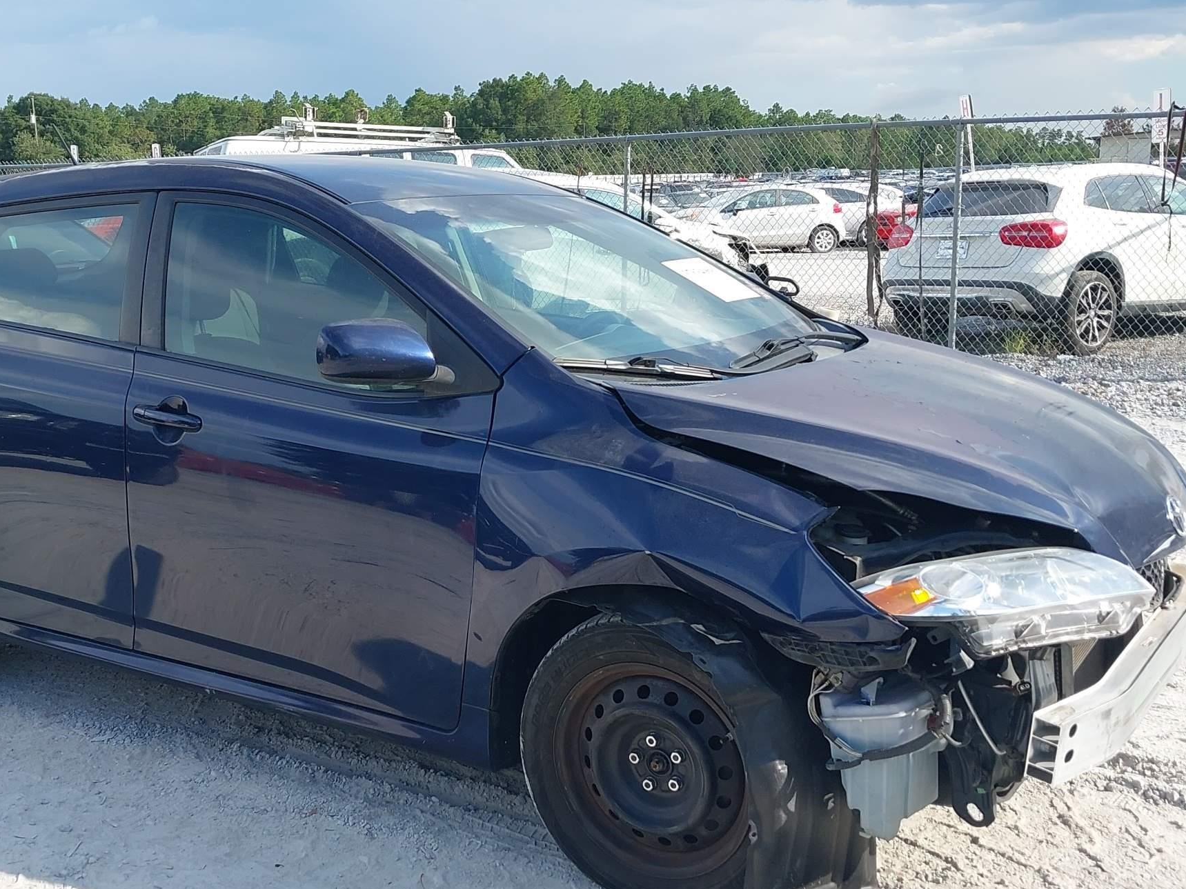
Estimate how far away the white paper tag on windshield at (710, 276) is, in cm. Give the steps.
Endpoints: (663, 265), (757, 296)
True size ~ 33.7 cm
Apparent size = sqrt((757 - 663)**2 + (296 - 265)**2) = 99 px
Focal length ~ 1370 px
Depth = focal length * true size / apparent size = 1370 * 33.7 / 99 = 466.4 cm
